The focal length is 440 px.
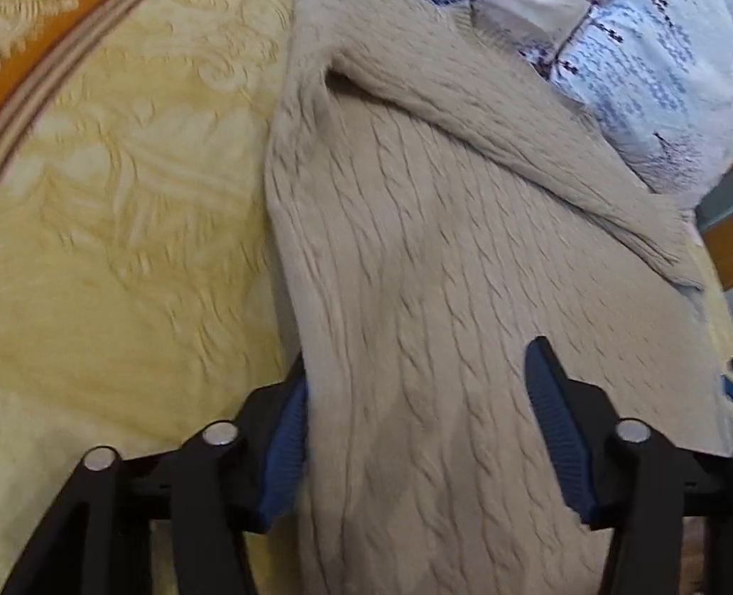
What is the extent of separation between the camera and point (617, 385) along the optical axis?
0.211 m

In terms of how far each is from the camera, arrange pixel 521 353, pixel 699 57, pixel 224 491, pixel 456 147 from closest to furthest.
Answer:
pixel 224 491
pixel 521 353
pixel 456 147
pixel 699 57

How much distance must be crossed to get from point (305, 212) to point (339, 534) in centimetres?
9.4

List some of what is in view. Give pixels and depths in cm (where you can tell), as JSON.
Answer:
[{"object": "yellow bedspread", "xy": [112, 204], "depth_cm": 11.0}, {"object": "beige cable-knit sweater", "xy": [432, 219]}]

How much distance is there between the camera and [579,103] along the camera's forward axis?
38.9 centimetres

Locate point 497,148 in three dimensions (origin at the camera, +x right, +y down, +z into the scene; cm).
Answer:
(7.6, -8.7, 23.8)

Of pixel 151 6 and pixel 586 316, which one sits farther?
pixel 586 316

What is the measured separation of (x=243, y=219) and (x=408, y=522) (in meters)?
0.104

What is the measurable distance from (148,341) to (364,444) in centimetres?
6.4

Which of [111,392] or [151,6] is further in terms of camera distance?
[151,6]

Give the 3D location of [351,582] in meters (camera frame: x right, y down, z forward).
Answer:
(-0.007, 0.075, 0.097)

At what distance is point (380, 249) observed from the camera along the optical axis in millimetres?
150

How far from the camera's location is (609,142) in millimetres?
444

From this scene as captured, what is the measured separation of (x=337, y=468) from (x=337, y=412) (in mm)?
15

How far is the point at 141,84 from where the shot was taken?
0.425ft

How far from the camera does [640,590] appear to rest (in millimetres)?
40

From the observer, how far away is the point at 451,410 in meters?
0.142

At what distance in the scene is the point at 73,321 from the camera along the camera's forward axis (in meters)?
0.092
